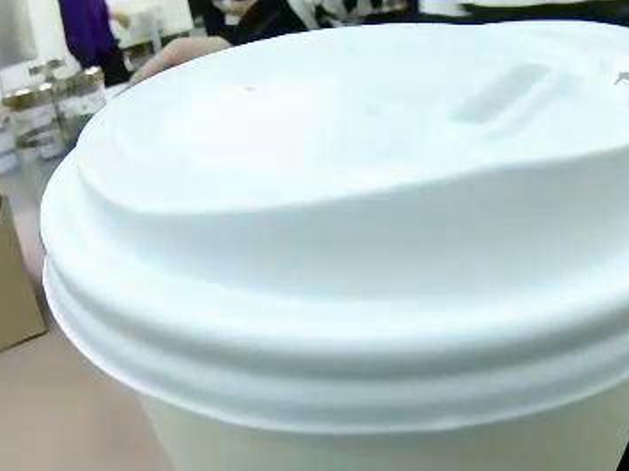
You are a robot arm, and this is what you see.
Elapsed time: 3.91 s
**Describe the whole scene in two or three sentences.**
A white lid on a pale container fills most of the view, seen from very close up. Behind it, the background is blurry, with glass jar-like containers at the upper left and people in dark and purple clothing. Part of a brown, cardboard-like object shows at the left edge.

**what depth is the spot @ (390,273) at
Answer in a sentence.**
Looking through the camera, the spot @ (390,273) is about 5.6 cm away.

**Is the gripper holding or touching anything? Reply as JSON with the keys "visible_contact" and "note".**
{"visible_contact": "unclear", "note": "No gripper fingers are plainly visible, so contact can't be confirmed."}

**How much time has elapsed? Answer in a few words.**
3.91 s

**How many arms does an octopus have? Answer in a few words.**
Eight arms

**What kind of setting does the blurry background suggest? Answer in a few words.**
A busy indoor space with people

